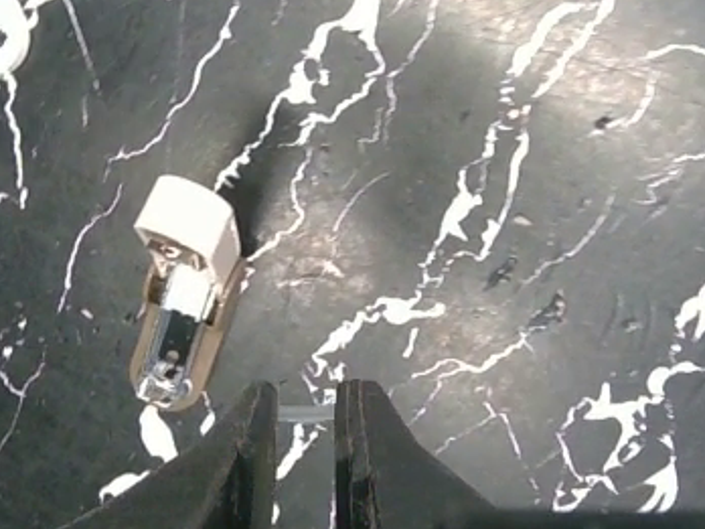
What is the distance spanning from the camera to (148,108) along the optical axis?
0.871ft

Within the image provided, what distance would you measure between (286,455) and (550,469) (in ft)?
0.317

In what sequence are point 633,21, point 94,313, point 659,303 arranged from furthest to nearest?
point 94,313, point 659,303, point 633,21

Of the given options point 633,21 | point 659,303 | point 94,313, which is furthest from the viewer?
point 94,313

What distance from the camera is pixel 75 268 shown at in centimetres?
28.3

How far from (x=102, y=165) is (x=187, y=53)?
48 millimetres

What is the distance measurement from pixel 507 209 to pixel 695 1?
83 mm

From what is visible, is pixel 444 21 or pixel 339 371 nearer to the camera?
pixel 444 21

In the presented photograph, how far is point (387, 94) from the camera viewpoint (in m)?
0.257

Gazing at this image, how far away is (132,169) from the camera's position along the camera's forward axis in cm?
27.1

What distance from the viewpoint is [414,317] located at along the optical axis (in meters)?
0.275

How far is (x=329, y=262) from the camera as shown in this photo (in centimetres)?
27.3

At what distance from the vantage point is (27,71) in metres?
0.266

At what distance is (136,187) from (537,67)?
13.7 cm

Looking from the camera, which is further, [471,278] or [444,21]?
[471,278]

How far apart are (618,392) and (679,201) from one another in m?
0.068

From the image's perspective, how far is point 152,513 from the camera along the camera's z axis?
0.082 meters

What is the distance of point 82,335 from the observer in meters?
0.289

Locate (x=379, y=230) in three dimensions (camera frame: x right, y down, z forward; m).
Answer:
(0.009, -0.011, 0.268)

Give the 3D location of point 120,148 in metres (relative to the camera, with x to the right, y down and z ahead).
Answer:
(-0.078, -0.039, 0.270)

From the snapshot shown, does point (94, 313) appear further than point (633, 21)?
Yes

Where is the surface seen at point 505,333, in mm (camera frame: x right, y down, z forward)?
(53, 24, 273)

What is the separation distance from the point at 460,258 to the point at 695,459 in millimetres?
112
